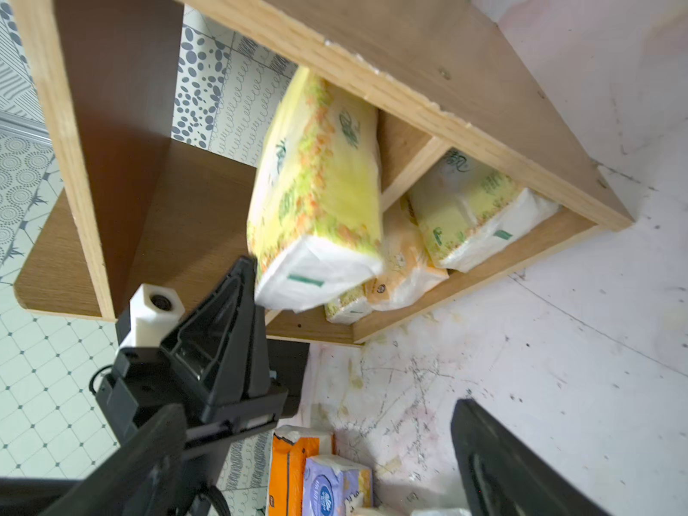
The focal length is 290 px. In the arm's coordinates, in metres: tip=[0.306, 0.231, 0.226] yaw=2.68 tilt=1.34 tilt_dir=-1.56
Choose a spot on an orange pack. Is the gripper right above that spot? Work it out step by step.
Orange pack: at (298, 443)
Spot straight below the gripper: (632, 438)
Gap right in the picture ≈ -0.360 m
Gap up in the picture ≈ 0.004 m
Picture right, in the arm's axes = (cos(yaw), sin(yaw)) = (cos(2.68), sin(2.68)) = (-0.895, 0.445)
Picture up, in the arm's axes = (-sin(yaw), cos(yaw)) = (-0.445, -0.895)
Move = gap right * picture right + gap up * picture up = -0.360 * (-0.895, 0.445) + 0.004 * (-0.445, -0.895) = (0.320, -0.164) m
New position = tip + move = (0.306, 0.231) + (0.320, -0.164) = (0.626, 0.067) m
Length of the move = sqrt(0.320^2 + (-0.164)^2) = 0.360 m
Lined up (within 0.02 m)? 0.360 >= 0.02, so no
